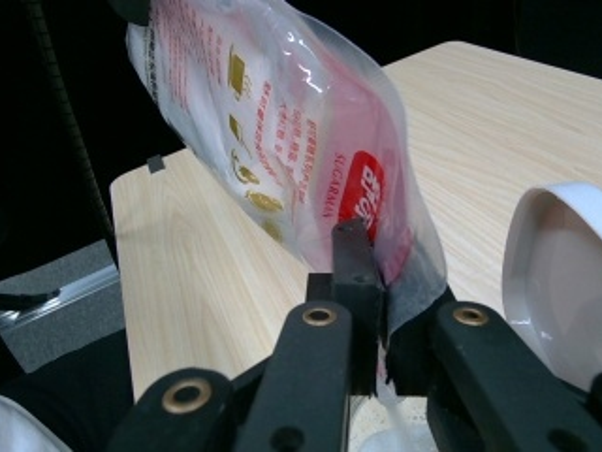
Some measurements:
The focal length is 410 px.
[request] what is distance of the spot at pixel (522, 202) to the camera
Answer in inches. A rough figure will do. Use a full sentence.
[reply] The spot at pixel (522, 202) is at a depth of 5 inches.
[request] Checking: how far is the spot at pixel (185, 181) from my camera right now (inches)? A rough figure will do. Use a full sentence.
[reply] The spot at pixel (185, 181) appears at a camera distance of 21 inches.
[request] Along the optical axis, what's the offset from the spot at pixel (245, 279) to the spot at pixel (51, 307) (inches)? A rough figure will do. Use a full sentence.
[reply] Relative to the spot at pixel (245, 279), the spot at pixel (51, 307) is further back by 38 inches.
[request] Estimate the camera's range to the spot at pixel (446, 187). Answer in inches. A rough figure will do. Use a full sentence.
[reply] In this image, the depth of the spot at pixel (446, 187) is roughly 16 inches.
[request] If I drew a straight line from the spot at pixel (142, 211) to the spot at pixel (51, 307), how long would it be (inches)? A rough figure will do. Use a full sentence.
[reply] Taking depth into account, the spot at pixel (142, 211) and the spot at pixel (51, 307) are 42 inches apart.
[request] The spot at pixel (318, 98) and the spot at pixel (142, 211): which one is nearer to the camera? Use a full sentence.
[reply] Out of the spot at pixel (318, 98) and the spot at pixel (142, 211), closest to the camera is the spot at pixel (318, 98).
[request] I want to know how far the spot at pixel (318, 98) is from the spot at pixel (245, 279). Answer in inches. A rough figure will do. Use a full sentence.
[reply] The real-world distance between the spot at pixel (318, 98) and the spot at pixel (245, 279) is approximately 11 inches.
